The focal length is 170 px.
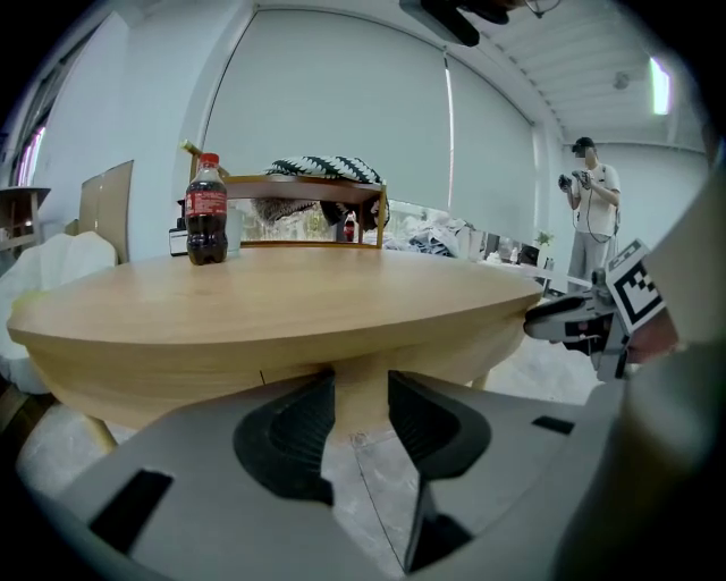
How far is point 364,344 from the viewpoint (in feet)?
0.247

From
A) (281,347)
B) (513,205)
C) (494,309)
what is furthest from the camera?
(513,205)

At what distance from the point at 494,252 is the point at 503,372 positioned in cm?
150.2

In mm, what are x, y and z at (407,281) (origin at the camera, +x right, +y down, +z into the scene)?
(44, -9, 162)

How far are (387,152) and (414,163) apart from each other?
0.215 metres

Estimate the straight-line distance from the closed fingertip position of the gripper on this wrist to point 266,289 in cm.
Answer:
9.4

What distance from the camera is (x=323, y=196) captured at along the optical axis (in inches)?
26.86

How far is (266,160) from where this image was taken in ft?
2.485

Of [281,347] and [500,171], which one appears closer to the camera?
[281,347]

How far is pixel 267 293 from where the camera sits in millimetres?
106

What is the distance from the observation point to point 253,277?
5.65 inches

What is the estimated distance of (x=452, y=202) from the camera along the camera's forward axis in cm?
118.9

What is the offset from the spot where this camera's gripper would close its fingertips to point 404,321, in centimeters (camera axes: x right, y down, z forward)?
(1.3, -3.9, -2.9)

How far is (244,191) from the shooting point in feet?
1.660

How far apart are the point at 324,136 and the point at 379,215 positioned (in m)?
0.719

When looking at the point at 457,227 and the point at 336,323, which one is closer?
the point at 336,323

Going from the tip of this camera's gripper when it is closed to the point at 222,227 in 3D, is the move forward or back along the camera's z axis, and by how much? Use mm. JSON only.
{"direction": "forward", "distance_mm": 89}

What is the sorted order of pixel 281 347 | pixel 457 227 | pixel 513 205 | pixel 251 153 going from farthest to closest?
pixel 513 205, pixel 457 227, pixel 251 153, pixel 281 347

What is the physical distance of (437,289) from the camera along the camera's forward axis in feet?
0.463

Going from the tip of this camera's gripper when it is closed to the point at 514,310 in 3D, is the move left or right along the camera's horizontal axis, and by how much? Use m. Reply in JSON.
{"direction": "right", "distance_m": 0.139}

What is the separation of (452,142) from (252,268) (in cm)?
167.7

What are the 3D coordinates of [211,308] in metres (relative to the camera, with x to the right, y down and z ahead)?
(-0.083, 0.009, 0.077)

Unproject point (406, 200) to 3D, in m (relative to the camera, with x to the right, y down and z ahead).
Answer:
(0.306, -0.628, 1.080)

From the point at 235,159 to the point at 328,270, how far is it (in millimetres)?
1120

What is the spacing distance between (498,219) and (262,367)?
211.3cm

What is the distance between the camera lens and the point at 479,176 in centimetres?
119.1

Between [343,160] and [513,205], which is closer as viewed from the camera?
[343,160]
